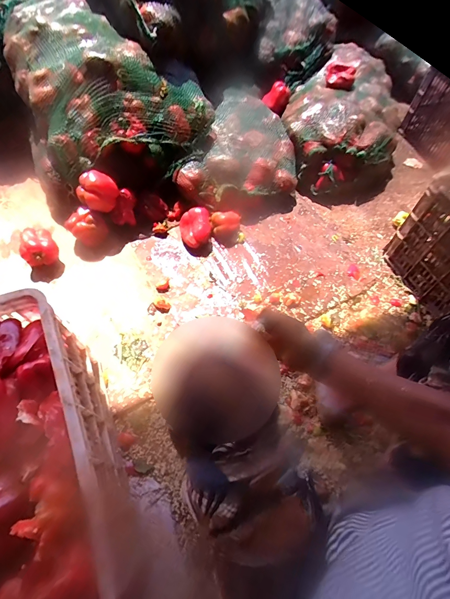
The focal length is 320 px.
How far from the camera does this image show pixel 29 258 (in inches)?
36.00

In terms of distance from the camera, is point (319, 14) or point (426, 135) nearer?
point (319, 14)

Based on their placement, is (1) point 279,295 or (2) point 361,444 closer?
(2) point 361,444

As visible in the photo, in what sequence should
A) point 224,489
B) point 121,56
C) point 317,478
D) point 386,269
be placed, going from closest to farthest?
point 224,489 → point 317,478 → point 121,56 → point 386,269

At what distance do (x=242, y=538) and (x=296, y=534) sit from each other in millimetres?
64

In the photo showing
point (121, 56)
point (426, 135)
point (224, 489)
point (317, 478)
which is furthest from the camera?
point (426, 135)

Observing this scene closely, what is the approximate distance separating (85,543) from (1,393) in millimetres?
230

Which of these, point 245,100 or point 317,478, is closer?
point 317,478

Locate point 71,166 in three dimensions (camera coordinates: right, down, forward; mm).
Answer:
(-443, -384, 931)

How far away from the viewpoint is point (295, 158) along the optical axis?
3.883 ft

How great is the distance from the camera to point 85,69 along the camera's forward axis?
847mm

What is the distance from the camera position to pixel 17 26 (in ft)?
3.219

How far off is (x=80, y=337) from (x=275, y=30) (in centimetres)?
134.1

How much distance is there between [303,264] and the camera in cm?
102.3

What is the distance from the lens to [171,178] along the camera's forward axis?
1075 mm

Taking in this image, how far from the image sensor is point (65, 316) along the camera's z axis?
2.860ft

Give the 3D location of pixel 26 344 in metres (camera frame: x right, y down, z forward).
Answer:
(-0.317, 0.072, 0.515)

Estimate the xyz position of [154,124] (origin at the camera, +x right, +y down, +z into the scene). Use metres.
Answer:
(-0.206, -0.509, 0.935)

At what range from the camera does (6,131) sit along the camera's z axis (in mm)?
1125

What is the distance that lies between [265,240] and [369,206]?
0.468 meters

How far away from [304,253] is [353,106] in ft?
1.875

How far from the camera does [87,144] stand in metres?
0.904

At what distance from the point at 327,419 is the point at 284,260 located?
0.493 meters
